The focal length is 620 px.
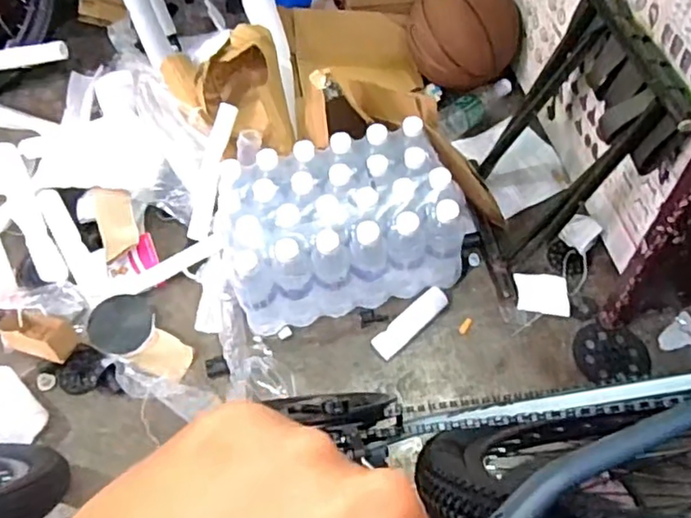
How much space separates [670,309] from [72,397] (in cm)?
101.4

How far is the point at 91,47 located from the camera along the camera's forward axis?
5.169ft

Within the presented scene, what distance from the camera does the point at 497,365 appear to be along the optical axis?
104.6cm

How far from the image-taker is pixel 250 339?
3.463ft

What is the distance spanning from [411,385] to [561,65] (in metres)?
0.586

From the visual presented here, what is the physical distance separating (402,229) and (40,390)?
0.658 m

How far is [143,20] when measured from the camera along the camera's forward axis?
1.310 metres

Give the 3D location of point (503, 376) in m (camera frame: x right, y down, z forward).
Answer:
(0.260, 0.191, 1.032)

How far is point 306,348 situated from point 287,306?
0.262 feet

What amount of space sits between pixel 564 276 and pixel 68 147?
1022mm

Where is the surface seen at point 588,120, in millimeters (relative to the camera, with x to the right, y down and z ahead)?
(433, -249, 1089)

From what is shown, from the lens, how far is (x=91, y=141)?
4.189 feet

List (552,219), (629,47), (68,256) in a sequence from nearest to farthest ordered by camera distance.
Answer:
(629,47)
(552,219)
(68,256)

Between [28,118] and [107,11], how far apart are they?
0.368 m

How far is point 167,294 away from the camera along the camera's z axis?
1.132 m

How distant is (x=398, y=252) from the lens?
0.971 meters

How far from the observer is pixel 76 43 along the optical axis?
1547 millimetres

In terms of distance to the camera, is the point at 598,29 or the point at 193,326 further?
the point at 193,326

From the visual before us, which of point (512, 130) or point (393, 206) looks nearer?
point (393, 206)

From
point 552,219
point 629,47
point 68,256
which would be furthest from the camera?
point 68,256

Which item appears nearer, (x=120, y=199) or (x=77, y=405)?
(x=77, y=405)

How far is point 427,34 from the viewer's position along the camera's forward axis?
4.146 ft

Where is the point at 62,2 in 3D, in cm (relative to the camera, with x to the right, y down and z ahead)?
(-72.2, -65.7, 152.7)
